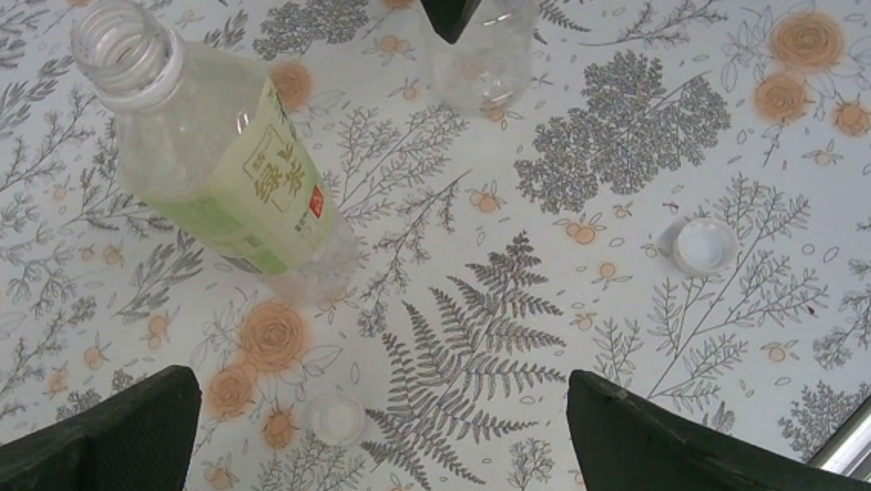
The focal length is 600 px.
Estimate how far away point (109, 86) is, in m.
0.18
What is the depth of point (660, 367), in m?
0.33
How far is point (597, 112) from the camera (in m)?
0.37
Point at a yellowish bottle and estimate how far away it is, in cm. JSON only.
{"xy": [198, 120], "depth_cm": 19.8}
